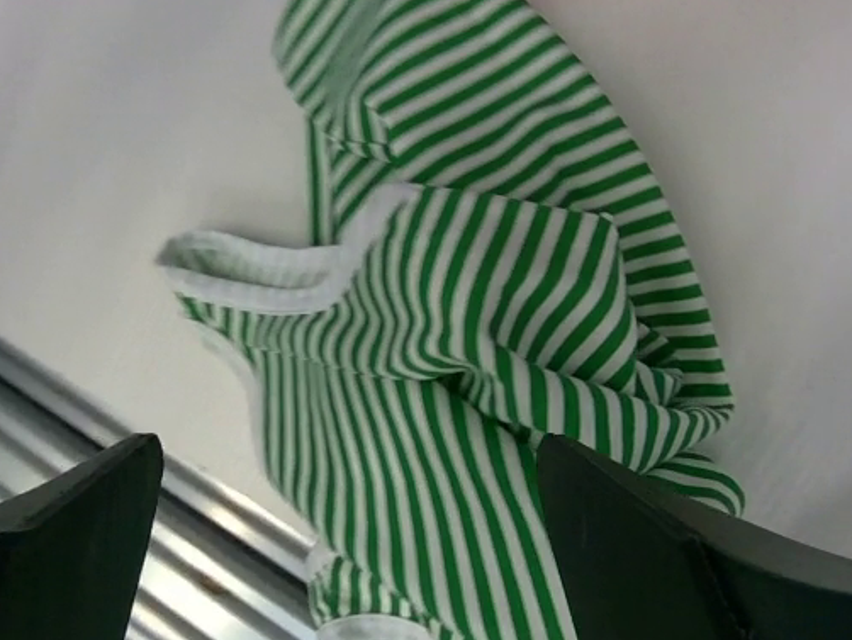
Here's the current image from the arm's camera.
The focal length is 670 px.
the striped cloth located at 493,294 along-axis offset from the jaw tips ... 8.3 centimeters.
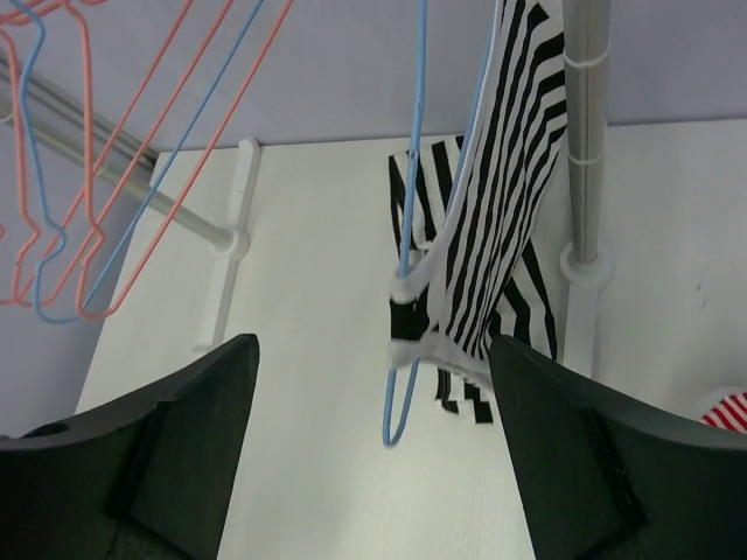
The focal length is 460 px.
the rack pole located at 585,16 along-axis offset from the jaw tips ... 13.9 centimeters.
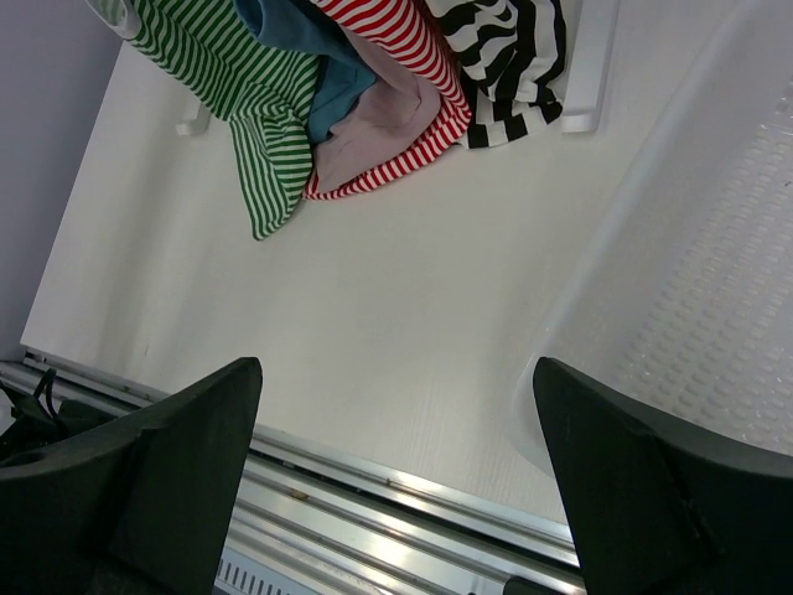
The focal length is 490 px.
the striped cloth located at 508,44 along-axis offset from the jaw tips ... 35.0 centimeters.
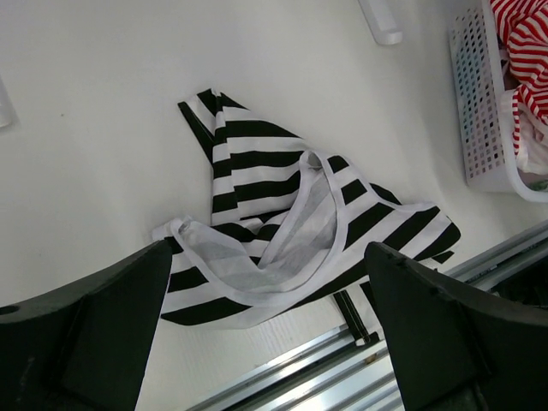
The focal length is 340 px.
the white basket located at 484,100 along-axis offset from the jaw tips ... 30.9 centimeters.
